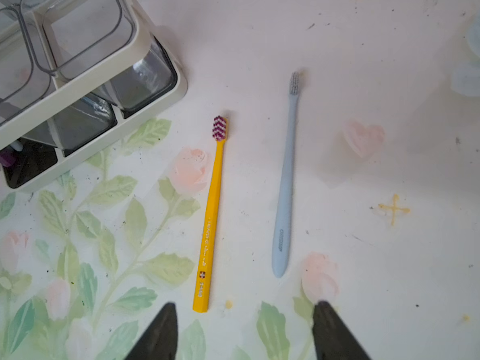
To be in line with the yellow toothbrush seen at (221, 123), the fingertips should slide 0.026 m to the left.
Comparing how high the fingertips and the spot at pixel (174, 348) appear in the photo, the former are higher.
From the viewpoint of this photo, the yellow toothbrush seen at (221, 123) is 0.272 m away.
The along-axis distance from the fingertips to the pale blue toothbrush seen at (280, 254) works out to 0.129 m.
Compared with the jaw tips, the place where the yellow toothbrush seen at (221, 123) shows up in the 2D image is higher.
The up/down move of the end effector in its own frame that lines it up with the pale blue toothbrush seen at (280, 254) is 0.102 m down.
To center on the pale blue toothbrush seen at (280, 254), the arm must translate right.
